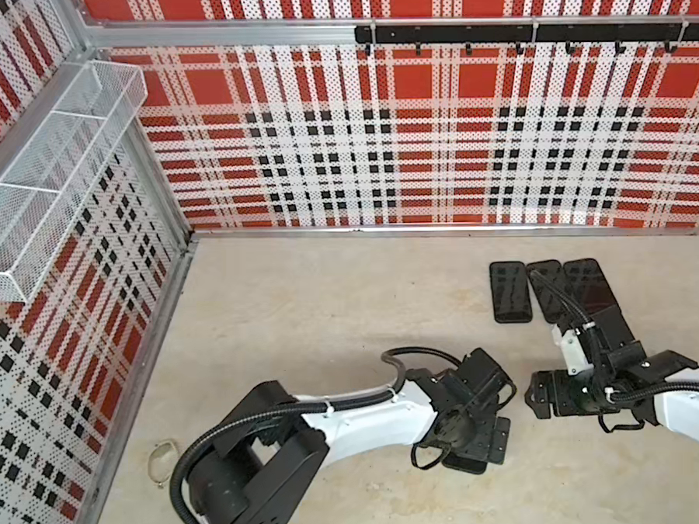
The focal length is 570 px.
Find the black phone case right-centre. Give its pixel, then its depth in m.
(552, 286), 1.121 m
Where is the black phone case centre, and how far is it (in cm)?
(509, 279), 113.1 cm
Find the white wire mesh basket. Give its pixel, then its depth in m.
(2, 252), 0.693 m
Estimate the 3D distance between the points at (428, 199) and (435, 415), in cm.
69.3
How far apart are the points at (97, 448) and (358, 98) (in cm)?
76.1
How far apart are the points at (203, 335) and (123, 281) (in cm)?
17.6
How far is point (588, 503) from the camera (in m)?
0.873
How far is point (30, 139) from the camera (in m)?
0.758
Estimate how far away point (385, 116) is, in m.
1.074
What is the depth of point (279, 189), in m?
1.202
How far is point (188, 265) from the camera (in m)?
1.188
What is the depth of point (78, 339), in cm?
92.4
